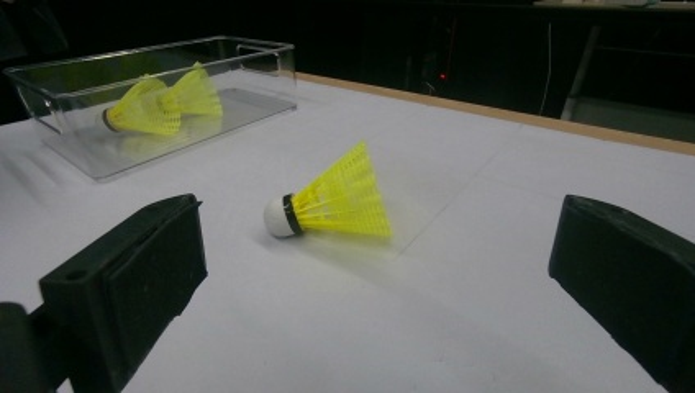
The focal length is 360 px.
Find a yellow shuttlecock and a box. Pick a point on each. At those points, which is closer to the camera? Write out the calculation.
Yellow shuttlecock: pixel (336, 205), depth ≈ 22.7 cm
Box: pixel (97, 74), depth ≈ 39.3 cm
Depths: 22.7 < 39.3
Closer: yellow shuttlecock
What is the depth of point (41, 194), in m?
0.291
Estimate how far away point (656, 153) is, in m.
0.340
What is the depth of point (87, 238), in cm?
24.1
